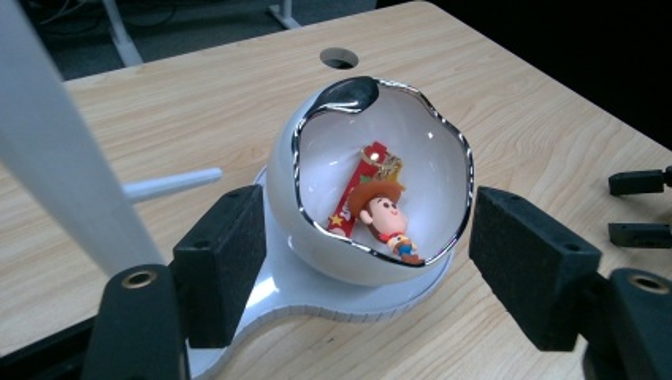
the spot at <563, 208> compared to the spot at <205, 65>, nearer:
The spot at <563, 208>
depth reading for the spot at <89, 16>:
1559 millimeters
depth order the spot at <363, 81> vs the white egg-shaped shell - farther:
The white egg-shaped shell
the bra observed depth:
Not in this picture
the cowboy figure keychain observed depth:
230 millimeters
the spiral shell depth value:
No spiral shell visible
